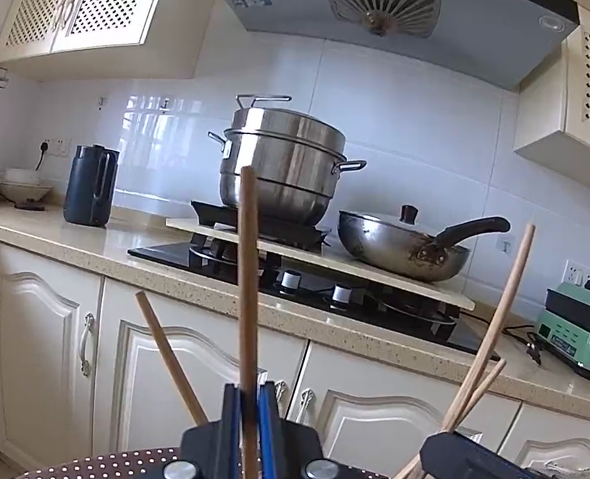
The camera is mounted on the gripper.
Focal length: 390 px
Find a steamer pot and give the pixel.
<283, 161>
Point to the wok.
<405, 249>
Find the distance between the point at <282, 42> and the camera. Answer in centimetres.
117.3
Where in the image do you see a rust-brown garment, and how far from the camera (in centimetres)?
Not in the image.
